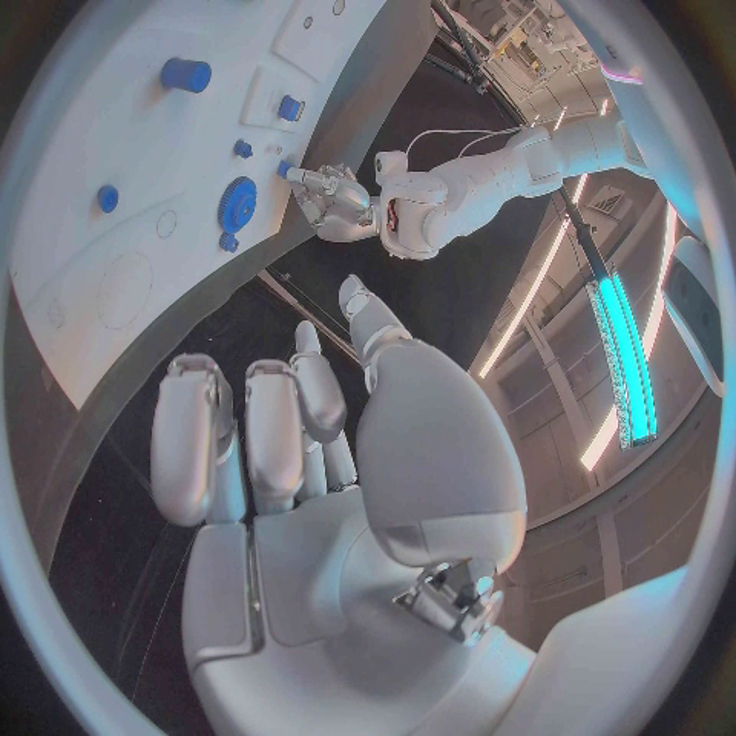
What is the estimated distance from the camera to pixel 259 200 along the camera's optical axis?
0.805 ft

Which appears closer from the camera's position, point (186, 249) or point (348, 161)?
point (186, 249)

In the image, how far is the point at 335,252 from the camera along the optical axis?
1061mm

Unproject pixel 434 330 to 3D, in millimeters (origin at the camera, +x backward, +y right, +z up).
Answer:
(-1193, 447, 180)

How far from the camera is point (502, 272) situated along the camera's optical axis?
106.9cm

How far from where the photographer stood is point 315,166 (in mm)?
328

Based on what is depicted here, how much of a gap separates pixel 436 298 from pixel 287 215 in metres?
0.974

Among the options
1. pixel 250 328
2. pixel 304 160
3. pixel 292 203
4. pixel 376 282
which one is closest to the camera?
pixel 304 160

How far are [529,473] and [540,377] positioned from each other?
3.246 ft

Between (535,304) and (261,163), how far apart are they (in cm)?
365.5

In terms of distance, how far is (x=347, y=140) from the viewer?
369 millimetres

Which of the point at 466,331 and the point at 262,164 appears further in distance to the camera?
the point at 466,331

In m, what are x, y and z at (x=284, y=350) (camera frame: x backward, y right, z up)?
(-0.882, -0.338, 0.062)

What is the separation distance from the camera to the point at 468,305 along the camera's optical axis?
113.6 cm

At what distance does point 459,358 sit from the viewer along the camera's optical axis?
122.8 cm

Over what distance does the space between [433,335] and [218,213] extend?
1.189 metres

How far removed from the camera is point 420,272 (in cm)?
109.0

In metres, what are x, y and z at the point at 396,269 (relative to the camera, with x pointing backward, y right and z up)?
(-1.090, 0.199, 0.438)

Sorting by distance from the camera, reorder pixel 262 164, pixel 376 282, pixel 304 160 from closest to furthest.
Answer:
pixel 262 164, pixel 304 160, pixel 376 282

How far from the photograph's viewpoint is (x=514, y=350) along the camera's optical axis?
102.43 inches

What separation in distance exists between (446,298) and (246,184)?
115.2cm

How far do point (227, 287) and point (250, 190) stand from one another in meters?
0.152

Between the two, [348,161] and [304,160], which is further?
[348,161]
